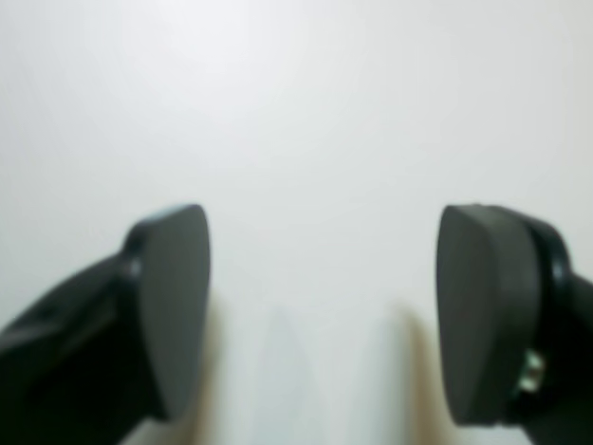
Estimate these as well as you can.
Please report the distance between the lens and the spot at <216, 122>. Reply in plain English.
The camera is separated from the spot at <216, 122> by 151 millimetres.
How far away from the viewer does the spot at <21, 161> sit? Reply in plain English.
The spot at <21, 161> lies at roughly 146 millimetres from the camera.
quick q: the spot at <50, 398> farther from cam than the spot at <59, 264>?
No.
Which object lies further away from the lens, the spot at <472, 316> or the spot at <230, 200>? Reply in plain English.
Depth comparison of the spot at <472, 316> and the spot at <230, 200>: the farther is the spot at <230, 200>.
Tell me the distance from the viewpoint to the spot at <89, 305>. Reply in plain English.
In camera coordinates, the spot at <89, 305> has a depth of 77 millimetres.
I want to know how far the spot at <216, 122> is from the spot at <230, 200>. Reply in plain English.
As the crow flies, the spot at <216, 122> to the spot at <230, 200> is 22 millimetres.
